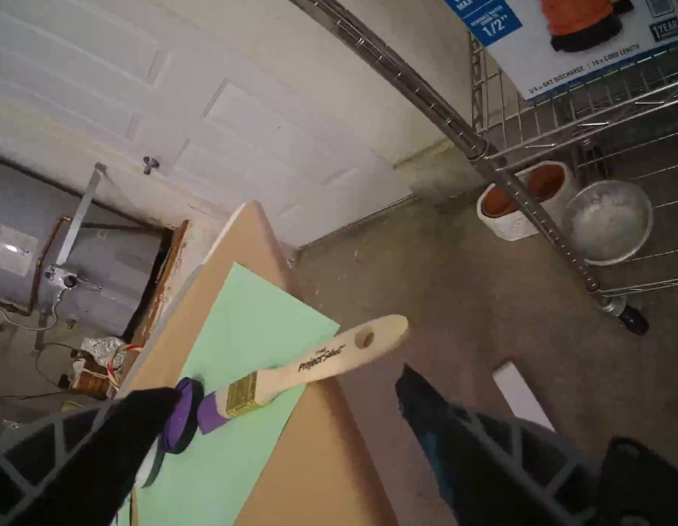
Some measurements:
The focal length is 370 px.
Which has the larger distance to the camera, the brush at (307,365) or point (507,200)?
Point (507,200).
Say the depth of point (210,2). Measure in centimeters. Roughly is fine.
81 cm.
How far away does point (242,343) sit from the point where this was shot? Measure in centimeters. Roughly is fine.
30 cm.
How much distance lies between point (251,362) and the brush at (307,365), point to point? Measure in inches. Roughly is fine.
3 in.
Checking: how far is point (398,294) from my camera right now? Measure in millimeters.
1272 mm.
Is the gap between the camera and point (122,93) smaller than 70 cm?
No.
